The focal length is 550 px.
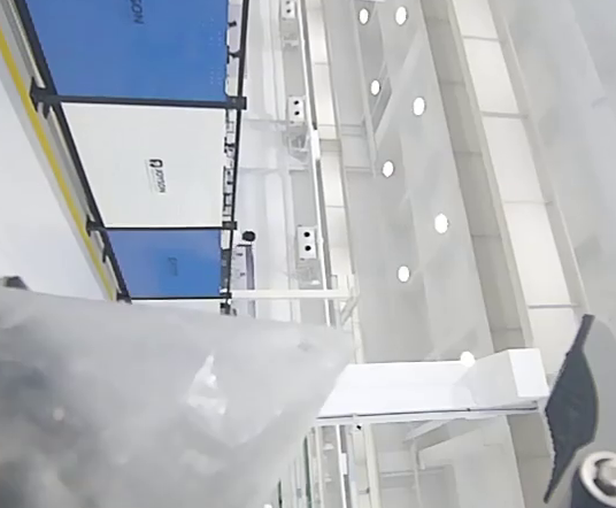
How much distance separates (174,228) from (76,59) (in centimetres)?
155.0

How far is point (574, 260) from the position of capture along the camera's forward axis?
5.241 meters

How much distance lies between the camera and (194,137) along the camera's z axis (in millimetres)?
3302

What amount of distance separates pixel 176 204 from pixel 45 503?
3893 mm

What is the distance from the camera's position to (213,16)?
2.617 meters

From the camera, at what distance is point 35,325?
87 mm

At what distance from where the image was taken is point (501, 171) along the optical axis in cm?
557.2

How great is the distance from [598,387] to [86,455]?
88 millimetres

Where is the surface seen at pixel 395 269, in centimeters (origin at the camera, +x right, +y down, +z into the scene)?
(116.5, 20.7, 722.9)

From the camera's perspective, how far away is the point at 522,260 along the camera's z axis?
5.269 m

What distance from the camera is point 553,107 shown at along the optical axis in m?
5.510

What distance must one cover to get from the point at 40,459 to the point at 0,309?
0.086 ft

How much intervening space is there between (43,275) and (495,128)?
178.32 inches

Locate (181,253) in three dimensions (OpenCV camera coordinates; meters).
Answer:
(-0.996, -0.004, 4.366)

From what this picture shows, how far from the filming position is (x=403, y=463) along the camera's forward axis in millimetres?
6735

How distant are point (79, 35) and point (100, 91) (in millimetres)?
352

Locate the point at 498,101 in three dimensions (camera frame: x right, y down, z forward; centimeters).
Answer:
(199.7, -159.5, 585.7)

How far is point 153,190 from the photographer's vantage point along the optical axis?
12.167ft
